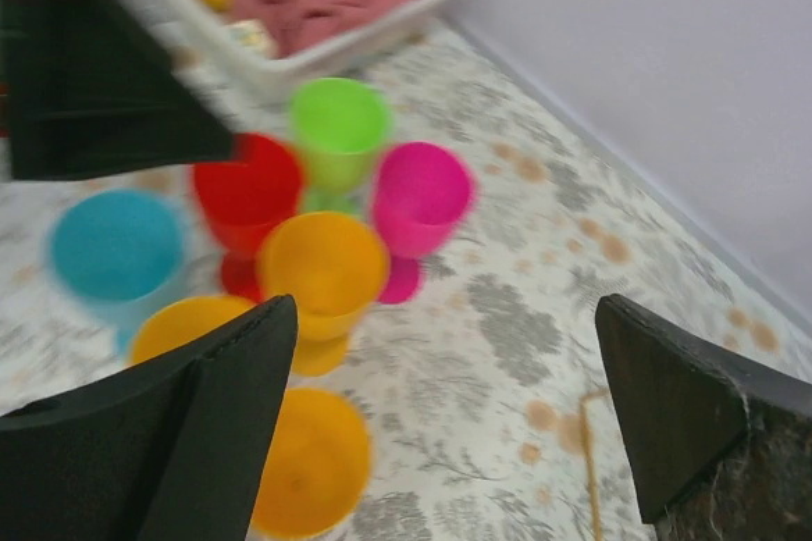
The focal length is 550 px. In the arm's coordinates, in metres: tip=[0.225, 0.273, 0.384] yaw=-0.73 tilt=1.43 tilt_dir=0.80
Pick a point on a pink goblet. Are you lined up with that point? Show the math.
Pink goblet: pixel (424, 194)
Going straight down, the gripper lands at: (357, 450)
Offset right in the picture ≈ 0.045 m
Offset up in the picture ≈ 0.233 m
Picture right, in the arm's axes = (cos(yaw), sin(yaw)) = (cos(-0.73), sin(-0.73)) = (0.745, -0.667)
Picture up, in the arm's axes = (-sin(yaw), cos(yaw)) = (0.667, 0.745)
Move = offset right * picture right + offset up * picture up = 0.045 * (0.745, -0.667) + 0.233 * (0.667, 0.745) = (0.189, 0.144) m
Goal = tip + move = (0.225, 0.273) + (0.189, 0.144) = (0.414, 0.417) m
Length of the move = sqrt(0.189^2 + 0.144^2) = 0.238 m
Lined up (within 0.02 m)? 0.238 >= 0.02, so no
